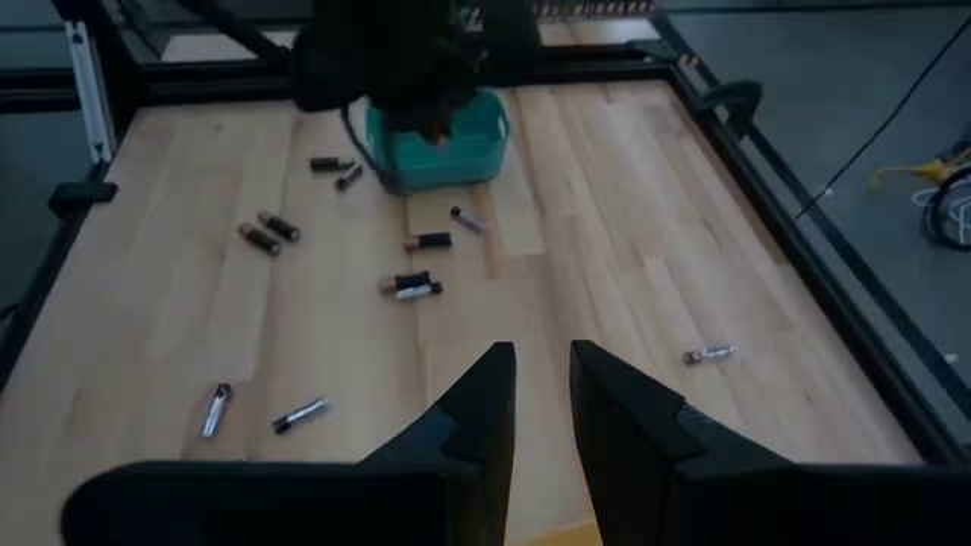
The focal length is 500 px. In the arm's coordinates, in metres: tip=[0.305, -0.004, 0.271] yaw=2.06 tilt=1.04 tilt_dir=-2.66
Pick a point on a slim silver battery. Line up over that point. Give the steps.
Slim silver battery: at (223, 392)
Going straight down, the gripper lands: below the picture
Gap right in the picture ≈ -0.218 m
Gap up in the picture ≈ 0.120 m
Picture right, in the arm's axes = (cos(yaw), sin(yaw)) = (cos(2.06), sin(2.06)) = (-0.470, 0.883)
Picture up, in the arm's axes = (-sin(yaw), cos(yaw)) = (-0.883, -0.470)
Move = gap right · picture right + gap up · picture up = -0.218 · (-0.470, 0.883) + 0.120 · (-0.883, -0.470) = (-0.004, -0.249) m
Goal = tip + move = (0.305, -0.004) + (-0.004, -0.249) = (0.301, -0.253) m
Length of the move = √((-0.004)² + (-0.249)²) = 0.249 m
Lined up to begin with (within 0.02 m)? 0.249 ≥ 0.02, so no
